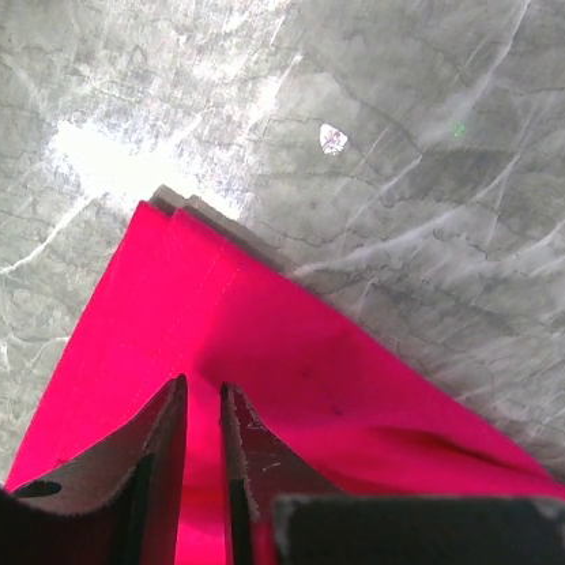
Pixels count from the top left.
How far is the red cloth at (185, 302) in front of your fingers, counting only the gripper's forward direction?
2.7 cm more.
